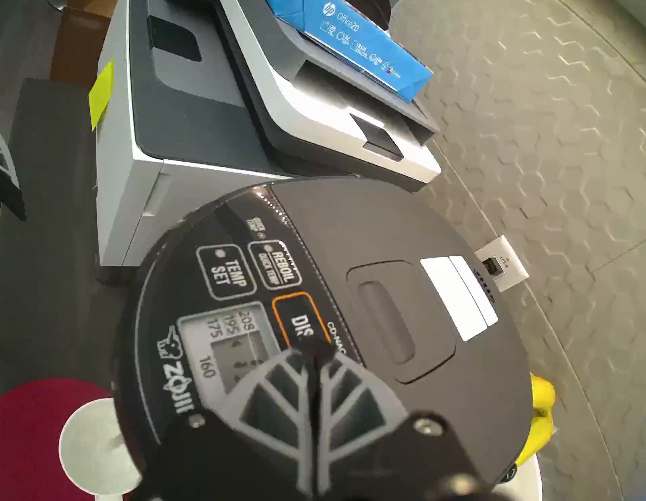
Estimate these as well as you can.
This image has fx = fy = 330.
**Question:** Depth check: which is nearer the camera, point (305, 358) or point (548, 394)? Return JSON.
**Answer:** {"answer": "point (305, 358)"}

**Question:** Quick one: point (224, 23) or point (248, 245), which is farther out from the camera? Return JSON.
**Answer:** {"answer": "point (224, 23)"}

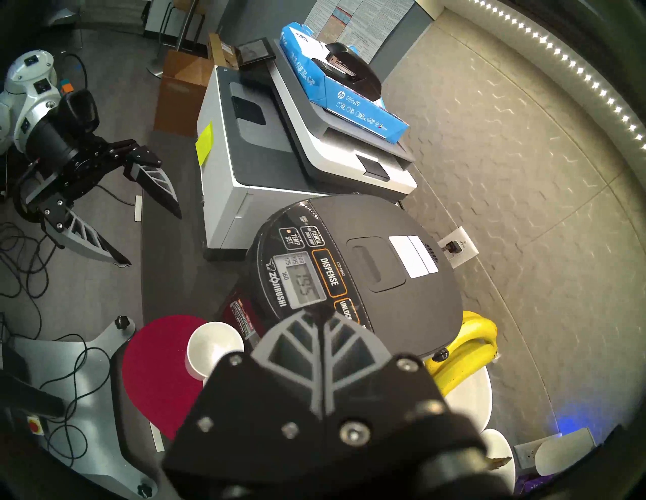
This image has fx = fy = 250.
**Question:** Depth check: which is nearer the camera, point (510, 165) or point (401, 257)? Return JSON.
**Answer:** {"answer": "point (401, 257)"}

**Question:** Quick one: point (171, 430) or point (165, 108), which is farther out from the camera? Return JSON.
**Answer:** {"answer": "point (165, 108)"}

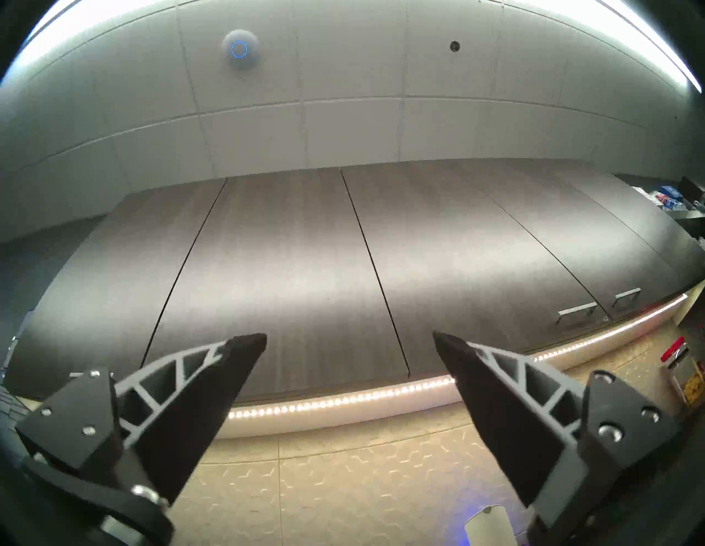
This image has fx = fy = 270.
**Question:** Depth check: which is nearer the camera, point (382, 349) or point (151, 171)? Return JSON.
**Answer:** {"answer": "point (382, 349)"}

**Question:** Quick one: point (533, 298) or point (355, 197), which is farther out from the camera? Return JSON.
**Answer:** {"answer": "point (355, 197)"}

